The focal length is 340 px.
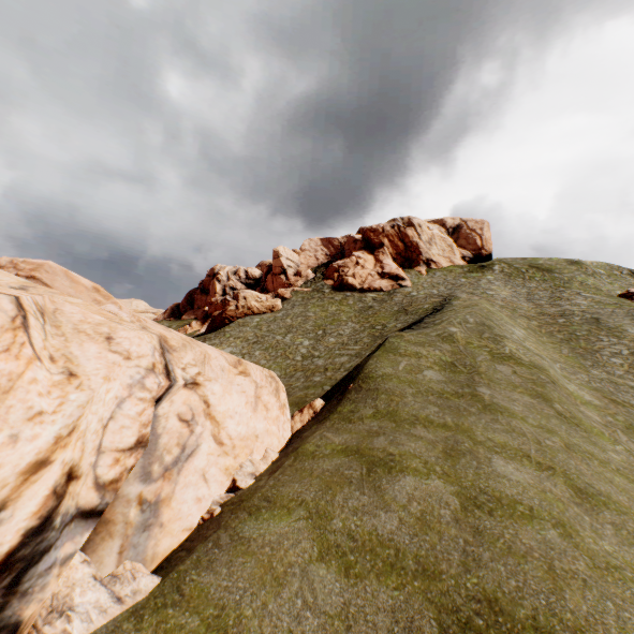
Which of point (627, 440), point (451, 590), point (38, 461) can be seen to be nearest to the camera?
point (38, 461)

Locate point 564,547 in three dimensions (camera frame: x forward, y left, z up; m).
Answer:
(8.70, -6.32, -5.87)

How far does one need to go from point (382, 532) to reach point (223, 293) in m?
65.2

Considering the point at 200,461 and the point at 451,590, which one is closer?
the point at 451,590

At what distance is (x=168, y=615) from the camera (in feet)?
25.2

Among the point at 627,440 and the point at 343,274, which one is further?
the point at 343,274

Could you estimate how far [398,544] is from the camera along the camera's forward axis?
29.6 feet

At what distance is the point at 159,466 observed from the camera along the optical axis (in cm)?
1103

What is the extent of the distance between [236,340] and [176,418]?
29500 millimetres

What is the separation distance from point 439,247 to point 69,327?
63.4m

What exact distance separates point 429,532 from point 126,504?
8.51 meters

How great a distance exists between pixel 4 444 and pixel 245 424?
9.31 meters

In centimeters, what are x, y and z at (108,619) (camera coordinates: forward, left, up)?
(751, 447, -651)

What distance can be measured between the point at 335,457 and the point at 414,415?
14.3ft

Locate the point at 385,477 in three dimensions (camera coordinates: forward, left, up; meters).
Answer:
(11.19, -2.24, -5.24)

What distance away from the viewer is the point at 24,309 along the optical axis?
25.6 ft

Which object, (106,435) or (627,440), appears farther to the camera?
(627,440)

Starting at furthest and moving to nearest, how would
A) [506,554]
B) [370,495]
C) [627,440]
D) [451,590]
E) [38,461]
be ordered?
[627,440] → [370,495] → [506,554] → [451,590] → [38,461]

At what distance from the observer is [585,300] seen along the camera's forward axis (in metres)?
42.5

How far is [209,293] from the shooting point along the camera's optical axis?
70672 millimetres

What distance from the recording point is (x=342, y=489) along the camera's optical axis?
1086 cm

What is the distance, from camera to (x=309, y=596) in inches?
314

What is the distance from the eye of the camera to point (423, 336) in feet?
77.6
